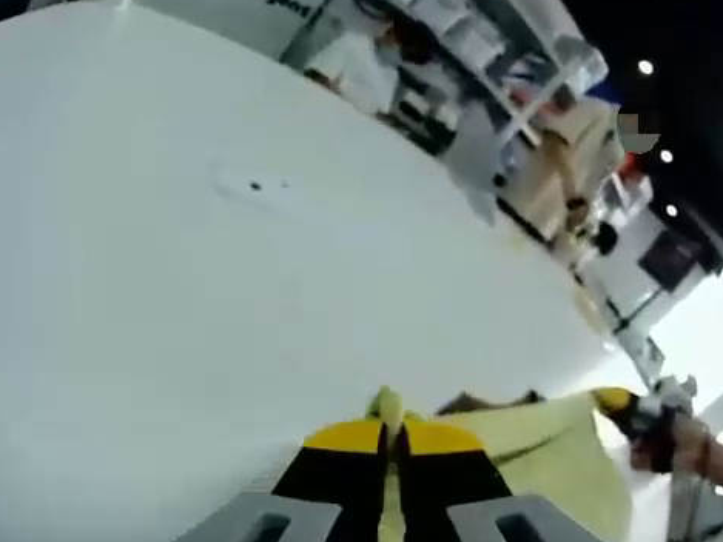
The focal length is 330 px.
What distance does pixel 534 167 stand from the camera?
1.253 metres

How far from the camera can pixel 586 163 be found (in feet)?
3.447

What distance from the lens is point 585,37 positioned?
2.070 m

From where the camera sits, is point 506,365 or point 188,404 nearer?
point 188,404

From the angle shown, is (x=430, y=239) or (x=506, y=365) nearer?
(x=506, y=365)

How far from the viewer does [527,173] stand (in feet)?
4.197

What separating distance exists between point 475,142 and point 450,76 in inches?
32.77

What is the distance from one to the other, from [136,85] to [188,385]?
1.009ft

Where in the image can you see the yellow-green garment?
(546,444)

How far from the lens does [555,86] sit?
6.037ft

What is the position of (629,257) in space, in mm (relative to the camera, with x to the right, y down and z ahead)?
(3889, -202, 3597)

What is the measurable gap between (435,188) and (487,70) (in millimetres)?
2562

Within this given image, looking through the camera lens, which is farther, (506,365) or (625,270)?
(625,270)

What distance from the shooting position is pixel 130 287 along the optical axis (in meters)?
0.129

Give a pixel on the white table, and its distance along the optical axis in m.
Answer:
(117, 290), 0.123 m

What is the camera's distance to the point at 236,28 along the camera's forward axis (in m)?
1.718

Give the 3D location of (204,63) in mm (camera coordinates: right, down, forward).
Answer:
(-244, -310, 380)

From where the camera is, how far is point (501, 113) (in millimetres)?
2393

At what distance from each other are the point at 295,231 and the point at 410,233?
18.3cm
